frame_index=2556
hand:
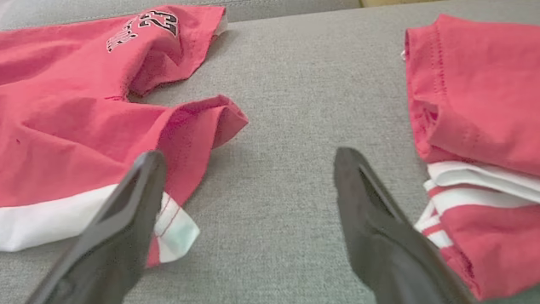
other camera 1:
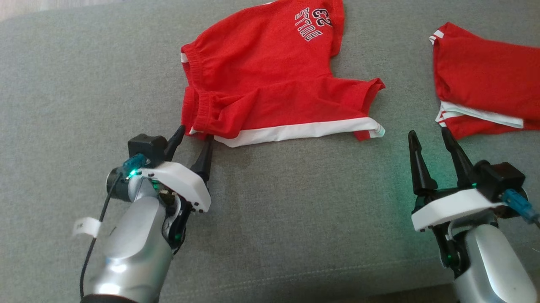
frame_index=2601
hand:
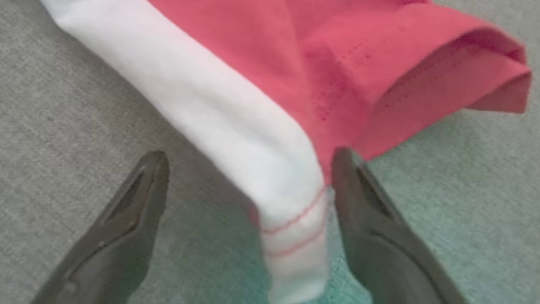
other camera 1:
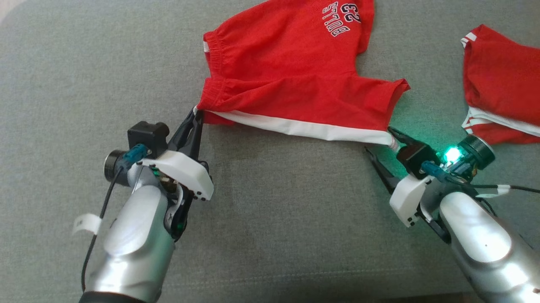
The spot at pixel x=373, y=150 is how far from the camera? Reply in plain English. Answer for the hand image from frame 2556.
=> The camera sees the spot at pixel x=373, y=150 at a depth of 0.228 meters.
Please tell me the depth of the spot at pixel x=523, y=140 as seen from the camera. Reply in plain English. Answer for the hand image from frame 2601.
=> The picture puts the spot at pixel x=523, y=140 at a depth of 0.162 meters.
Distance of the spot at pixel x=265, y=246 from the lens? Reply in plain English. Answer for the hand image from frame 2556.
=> The camera's distance to the spot at pixel x=265, y=246 comes out to 0.189 meters.
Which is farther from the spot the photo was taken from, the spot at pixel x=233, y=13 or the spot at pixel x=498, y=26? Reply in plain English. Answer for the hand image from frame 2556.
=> Between the spot at pixel x=233, y=13 and the spot at pixel x=498, y=26, the more distant from the lens is the spot at pixel x=233, y=13.
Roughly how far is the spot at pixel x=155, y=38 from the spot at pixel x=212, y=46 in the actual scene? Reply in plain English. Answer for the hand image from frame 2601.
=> In the real scene, the spot at pixel x=155, y=38 and the spot at pixel x=212, y=46 are separated by 0.015 meters, point to point.
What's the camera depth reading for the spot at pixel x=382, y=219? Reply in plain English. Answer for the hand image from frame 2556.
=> The spot at pixel x=382, y=219 lies at roughly 0.086 meters from the camera.
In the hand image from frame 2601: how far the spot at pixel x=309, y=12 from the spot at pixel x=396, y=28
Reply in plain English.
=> The spot at pixel x=309, y=12 and the spot at pixel x=396, y=28 sit about 0.028 meters from each other.
